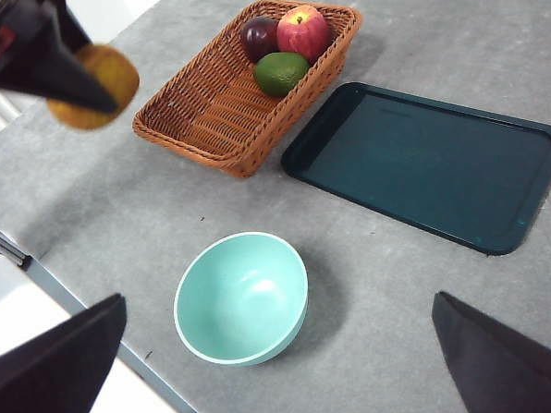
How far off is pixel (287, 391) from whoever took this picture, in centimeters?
35.1 centimeters
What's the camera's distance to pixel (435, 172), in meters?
0.430 meters
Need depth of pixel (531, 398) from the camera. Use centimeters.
8.1 centimeters
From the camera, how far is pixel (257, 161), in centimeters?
49.4 centimeters
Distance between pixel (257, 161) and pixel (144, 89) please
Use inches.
11.9 inches
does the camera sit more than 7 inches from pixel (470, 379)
nope
